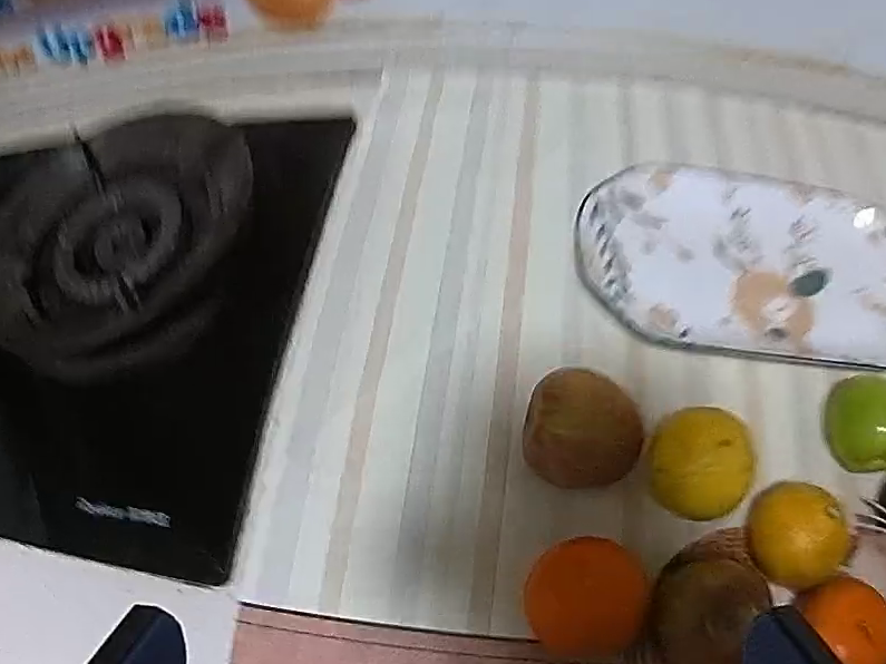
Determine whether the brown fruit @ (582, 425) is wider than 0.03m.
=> Yes.
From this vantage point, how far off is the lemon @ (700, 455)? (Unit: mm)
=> Estimated at 341mm.
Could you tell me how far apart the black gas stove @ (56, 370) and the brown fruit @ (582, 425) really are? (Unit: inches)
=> Estimated: 15.1in.
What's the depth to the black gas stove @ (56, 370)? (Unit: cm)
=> The black gas stove @ (56, 370) sits about 45.3cm away.
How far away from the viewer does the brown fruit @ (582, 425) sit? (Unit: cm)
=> The depth is 35.5cm.
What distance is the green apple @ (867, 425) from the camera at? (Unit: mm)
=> Its depth is about 358mm.
